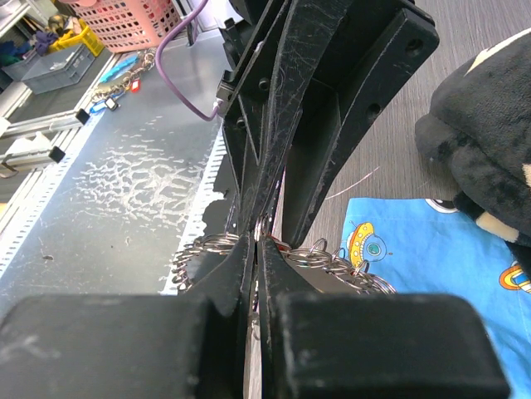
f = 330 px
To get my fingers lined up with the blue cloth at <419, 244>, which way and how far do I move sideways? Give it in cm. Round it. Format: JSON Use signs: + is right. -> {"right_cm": 17}
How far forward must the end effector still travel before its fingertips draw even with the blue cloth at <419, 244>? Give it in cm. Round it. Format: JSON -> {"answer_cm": 10}
